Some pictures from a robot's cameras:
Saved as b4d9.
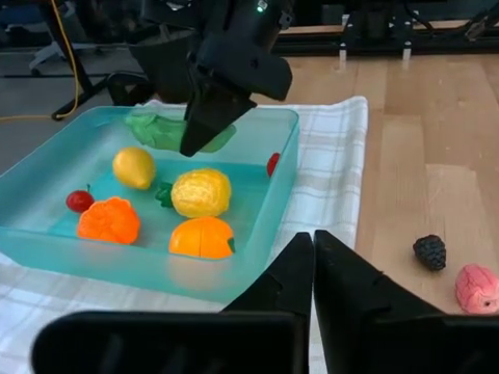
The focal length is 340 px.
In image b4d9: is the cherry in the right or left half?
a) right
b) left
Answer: b
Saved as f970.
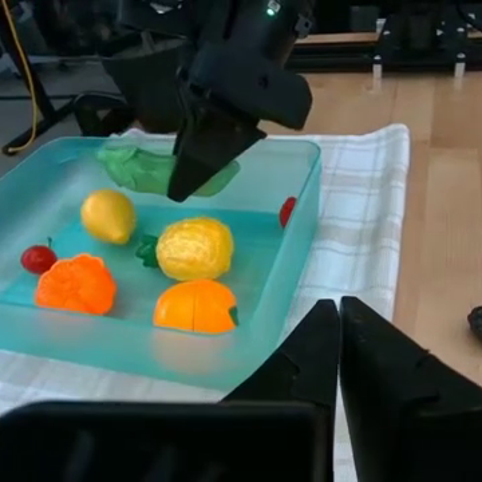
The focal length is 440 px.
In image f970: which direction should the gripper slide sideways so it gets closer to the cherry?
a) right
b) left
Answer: b
